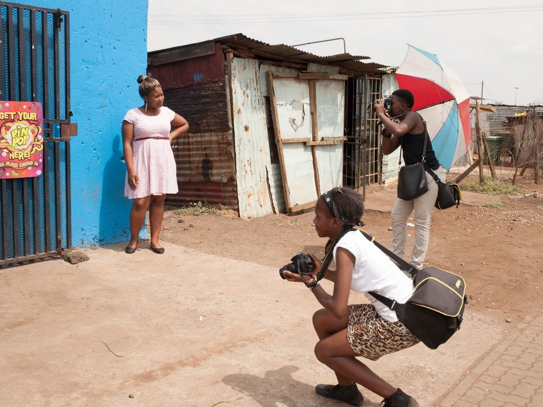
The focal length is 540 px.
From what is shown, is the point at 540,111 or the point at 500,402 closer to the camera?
the point at 500,402

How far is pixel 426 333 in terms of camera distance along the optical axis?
2.69 metres

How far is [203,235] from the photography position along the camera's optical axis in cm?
743

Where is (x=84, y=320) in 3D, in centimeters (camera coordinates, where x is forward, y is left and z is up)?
(405, 139, -87)

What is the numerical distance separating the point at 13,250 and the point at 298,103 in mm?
6177

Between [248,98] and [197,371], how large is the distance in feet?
20.4

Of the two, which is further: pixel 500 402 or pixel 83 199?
pixel 83 199

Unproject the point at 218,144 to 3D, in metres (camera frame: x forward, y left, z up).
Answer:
(8.88, 0.86, 0.97)

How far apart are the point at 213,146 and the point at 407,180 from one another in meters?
4.40

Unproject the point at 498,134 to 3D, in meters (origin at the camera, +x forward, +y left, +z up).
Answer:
(25.43, -10.74, 3.25)

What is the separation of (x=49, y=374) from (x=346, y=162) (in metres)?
10.0

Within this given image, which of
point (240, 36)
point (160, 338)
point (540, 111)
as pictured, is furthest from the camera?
point (540, 111)

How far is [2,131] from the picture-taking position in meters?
4.74

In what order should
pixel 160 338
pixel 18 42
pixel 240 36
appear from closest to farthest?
pixel 160 338
pixel 18 42
pixel 240 36

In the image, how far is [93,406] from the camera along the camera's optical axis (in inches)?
115

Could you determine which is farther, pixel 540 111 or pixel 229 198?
pixel 540 111

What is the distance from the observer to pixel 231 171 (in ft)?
28.8

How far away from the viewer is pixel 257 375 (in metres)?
3.41

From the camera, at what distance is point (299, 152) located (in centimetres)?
1009

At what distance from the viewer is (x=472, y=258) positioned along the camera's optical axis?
7003mm

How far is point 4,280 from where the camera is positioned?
187 inches

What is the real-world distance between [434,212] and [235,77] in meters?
4.82

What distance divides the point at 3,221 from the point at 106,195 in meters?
1.25
